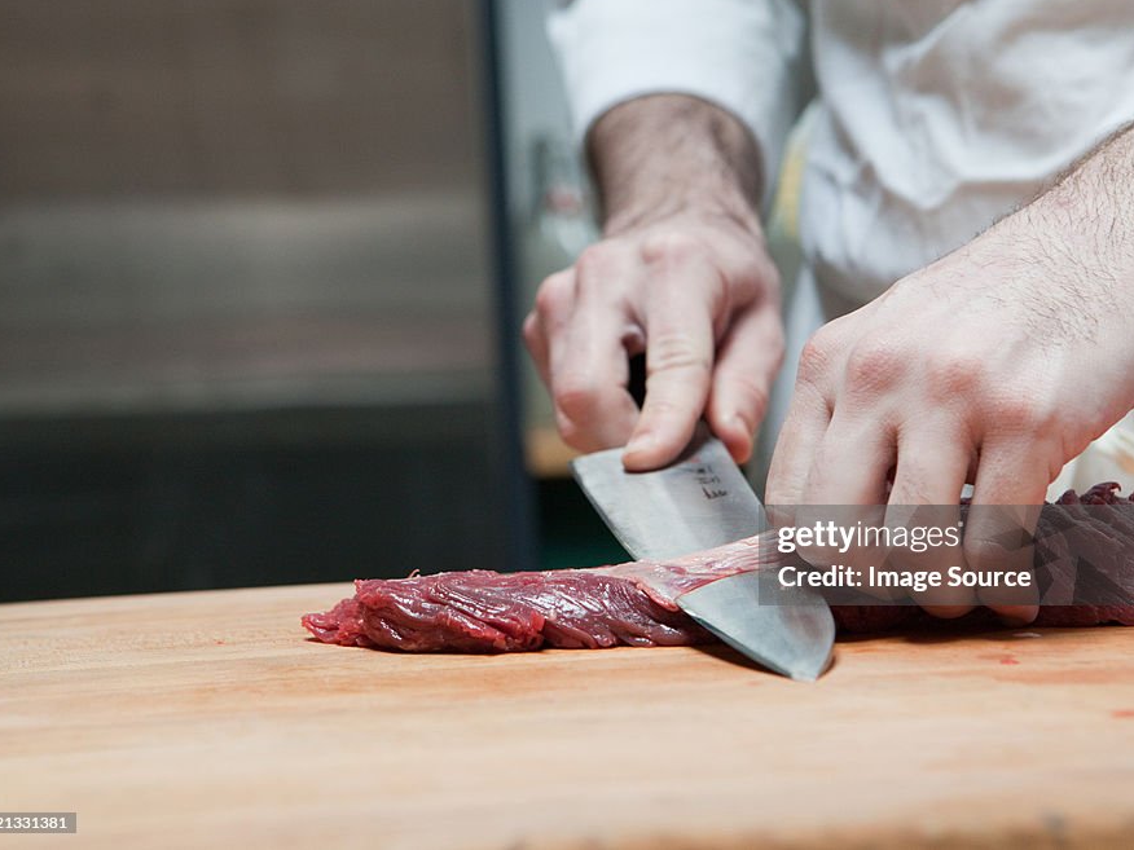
In camera coordinates, the knife has a depth of 33.4 inches.
